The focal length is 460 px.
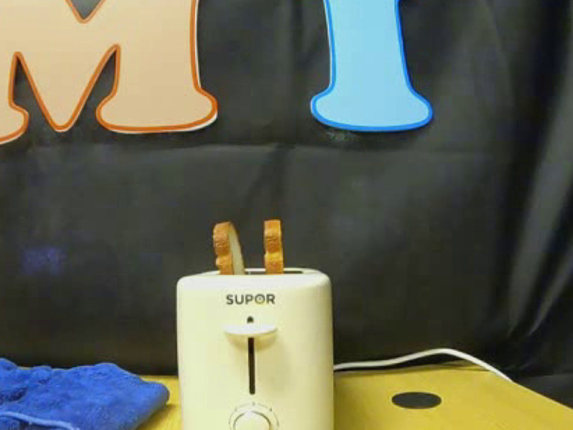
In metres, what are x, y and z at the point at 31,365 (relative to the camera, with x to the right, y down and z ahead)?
(-0.378, 0.244, 0.545)

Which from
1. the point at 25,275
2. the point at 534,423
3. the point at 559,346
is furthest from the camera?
the point at 559,346

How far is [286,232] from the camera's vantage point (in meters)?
0.575

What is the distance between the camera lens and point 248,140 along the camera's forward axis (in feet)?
1.878

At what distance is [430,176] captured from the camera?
58.5 cm

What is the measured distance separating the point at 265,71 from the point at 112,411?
0.500 meters

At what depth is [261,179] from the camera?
0.574 m

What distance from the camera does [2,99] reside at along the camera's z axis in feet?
1.646

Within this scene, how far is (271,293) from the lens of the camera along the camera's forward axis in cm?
33.0

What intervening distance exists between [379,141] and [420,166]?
6.7 cm

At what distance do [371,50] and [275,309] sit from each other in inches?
18.09

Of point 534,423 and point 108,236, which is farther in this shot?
point 108,236

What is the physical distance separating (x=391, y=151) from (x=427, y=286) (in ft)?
0.705

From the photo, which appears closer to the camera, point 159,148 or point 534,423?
point 534,423

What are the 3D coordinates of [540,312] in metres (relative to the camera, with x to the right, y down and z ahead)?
(0.386, 0.157, 0.582)

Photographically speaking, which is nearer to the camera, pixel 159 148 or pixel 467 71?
pixel 159 148

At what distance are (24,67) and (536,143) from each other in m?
0.746

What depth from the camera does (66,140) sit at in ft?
1.746

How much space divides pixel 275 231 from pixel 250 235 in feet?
0.441

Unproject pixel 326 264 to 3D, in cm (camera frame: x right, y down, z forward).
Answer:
(5.3, 7.3, 57.5)

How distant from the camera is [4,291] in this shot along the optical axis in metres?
0.531

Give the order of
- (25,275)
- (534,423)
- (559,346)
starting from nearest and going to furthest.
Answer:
1. (534,423)
2. (25,275)
3. (559,346)

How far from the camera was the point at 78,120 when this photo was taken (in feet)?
1.752
